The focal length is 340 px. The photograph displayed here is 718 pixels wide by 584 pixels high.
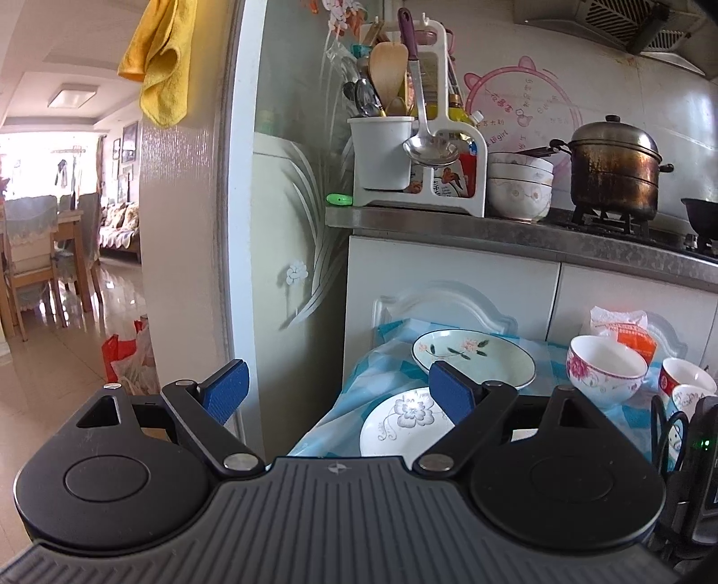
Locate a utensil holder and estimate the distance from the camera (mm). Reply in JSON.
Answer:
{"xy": [382, 152], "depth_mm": 503}

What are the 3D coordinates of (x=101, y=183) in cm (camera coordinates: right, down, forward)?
(-359.5, -149.7, 386.5)

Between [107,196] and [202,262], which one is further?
[107,196]

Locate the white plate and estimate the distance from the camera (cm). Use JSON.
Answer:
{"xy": [399, 422], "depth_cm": 29.7}

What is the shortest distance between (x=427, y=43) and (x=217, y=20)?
0.358 m

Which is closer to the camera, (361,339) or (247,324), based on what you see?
(247,324)

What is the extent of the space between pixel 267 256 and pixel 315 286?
0.522 feet

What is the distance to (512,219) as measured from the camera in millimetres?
512

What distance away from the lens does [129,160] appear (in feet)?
12.465

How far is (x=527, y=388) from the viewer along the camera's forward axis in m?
0.366

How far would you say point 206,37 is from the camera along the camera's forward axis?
0.365 meters

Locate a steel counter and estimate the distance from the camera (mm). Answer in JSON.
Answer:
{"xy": [515, 234], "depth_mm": 474}

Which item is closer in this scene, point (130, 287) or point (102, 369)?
point (102, 369)

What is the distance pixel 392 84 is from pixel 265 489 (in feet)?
1.769

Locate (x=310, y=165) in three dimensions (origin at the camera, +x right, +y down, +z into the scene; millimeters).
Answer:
(-61, -227, 611)

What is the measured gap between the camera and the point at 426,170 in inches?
20.76

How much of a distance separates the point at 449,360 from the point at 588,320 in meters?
0.265

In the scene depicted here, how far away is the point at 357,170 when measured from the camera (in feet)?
1.797

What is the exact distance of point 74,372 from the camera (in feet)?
4.025

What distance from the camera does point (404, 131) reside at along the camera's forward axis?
1.574ft

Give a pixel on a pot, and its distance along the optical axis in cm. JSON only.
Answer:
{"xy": [612, 170], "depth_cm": 50.3}
